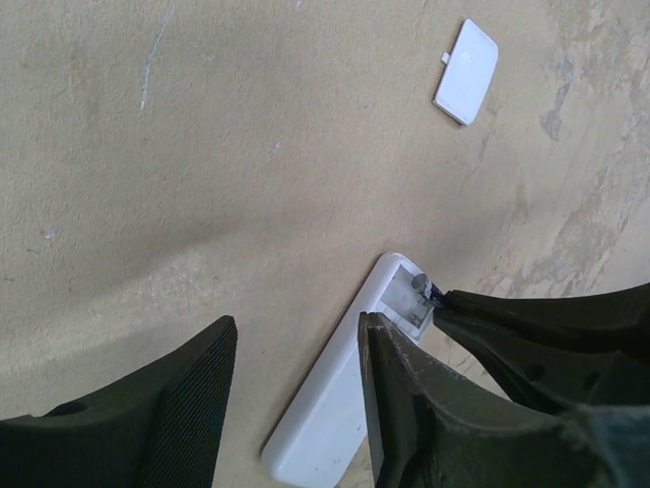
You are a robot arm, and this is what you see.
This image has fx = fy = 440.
deeper of the surface at (x=591, y=434) and the surface at (x=424, y=311):
surface at (x=424, y=311)
measured depth of the surface at (x=189, y=128) (millimeters):
165
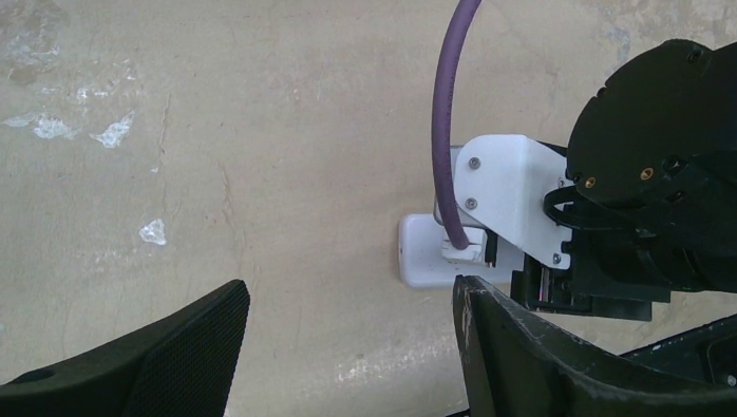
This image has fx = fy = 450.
deeper of the surface at (x=560, y=308) and the surface at (x=19, y=116):
surface at (x=19, y=116)
measured depth of the surface at (x=20, y=211) (millimeters):
284
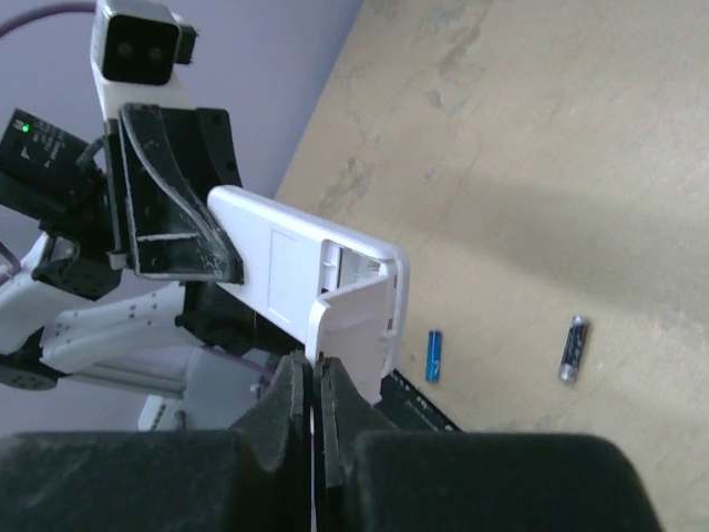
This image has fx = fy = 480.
deeper of the surface at (x=387, y=27) and the surface at (x=465, y=371):
surface at (x=387, y=27)
measured depth of the surface at (x=432, y=302) (millimeters):
440
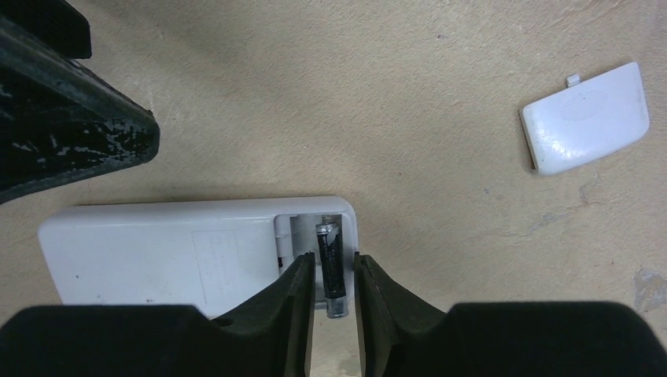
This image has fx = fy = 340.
measured depth of the surface at (x=292, y=100) (millimeters):
140
